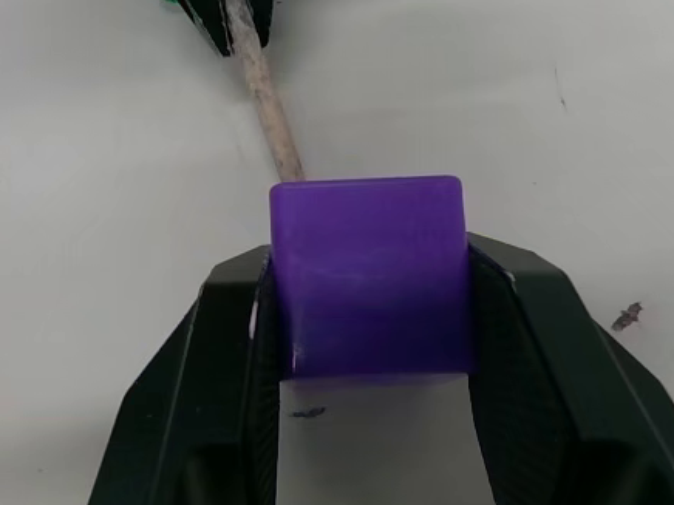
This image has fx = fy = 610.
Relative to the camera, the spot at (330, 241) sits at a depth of 8.4 cm.
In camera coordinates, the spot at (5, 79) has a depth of 11.8 cm.
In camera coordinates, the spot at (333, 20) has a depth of 12.6 cm.
